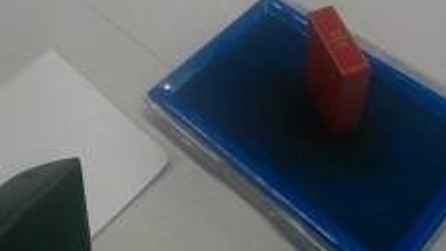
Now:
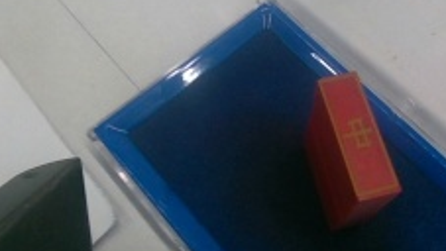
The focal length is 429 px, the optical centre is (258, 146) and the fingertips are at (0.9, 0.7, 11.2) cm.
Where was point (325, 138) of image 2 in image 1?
[318, 53]
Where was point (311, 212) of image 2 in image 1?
[317, 128]
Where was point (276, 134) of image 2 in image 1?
[284, 80]
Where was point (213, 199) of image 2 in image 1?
[243, 128]
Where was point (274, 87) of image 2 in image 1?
[278, 50]
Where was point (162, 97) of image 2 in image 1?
[196, 66]
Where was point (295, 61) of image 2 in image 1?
[292, 32]
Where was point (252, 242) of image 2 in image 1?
[276, 153]
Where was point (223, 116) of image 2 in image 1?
[243, 74]
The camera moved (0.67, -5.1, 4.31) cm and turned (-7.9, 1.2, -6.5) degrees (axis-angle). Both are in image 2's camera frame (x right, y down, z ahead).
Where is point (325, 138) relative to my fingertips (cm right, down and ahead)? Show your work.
In image 1: (318, 53)
Lens distortion: small
Corrected for the turn = (318, 53) rotated by (7.9, -1.2, 6.5) degrees = (325, -3)
Disparity in y = -3 - 138 = -141 px
Pixels from centre = -3 - 146 = -149 px
Depth = (focal length * move down - pixels from centre * move ahead) / disparity = (429 * (-5.1) - (-149) * 4.31) / (-141) = (-2187.9 - (-642.19)) / (-141) = -1545.71 / (-141) = 11.0 cm
Right of the camera = (x - centre x) * depth / focal length = (325 - 258) * 11.0 / 429 = 1.7 cm
Down from the camera = (y - centre y) * depth / focal length = (138 - 146) * 11.0 / 429 = -0.2 cm
Offset = (right, down, depth) - fingertips = (1.7, -0.2, 11.0) - (0.9, 0.7, 11.2) = (0.8, -0.9, -0.2) cm
Would closing now pinch that exact spot? yes
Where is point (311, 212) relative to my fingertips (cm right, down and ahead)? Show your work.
In image 1: (317, 128)
Lens distortion: small
Corrected for the turn = (317, 128) rotated by (7.9, -1.2, 6.5) degrees = (314, 75)
Disparity in y = 75 - 212 = -137 px
Pixels from centre = 75 - 146 = -71 px
Depth = (focal length * move down - pixels from centre * move ahead) / disparity = (429 * (-5.1) - (-71) * 4.31) / (-137) = (-2187.9 - (-306.01)) / (-137) = -1881.89 / (-137) = 13.7 cm
Right of the camera = (x - centre x) * depth / focal length = (311 - 258) * 13.7 / 429 = 1.7 cm
Down from the camera = (y - centre y) * depth / focal length = (212 - 146) * 13.7 / 429 = 2.1 cm
Offset = (right, down, depth) - fingertips = (1.7, 2.1, 13.7) - (0.9, 0.7, 11.2) = (0.8, 1.4, 2.5) cm
Would closing now pinch that exact spot? no
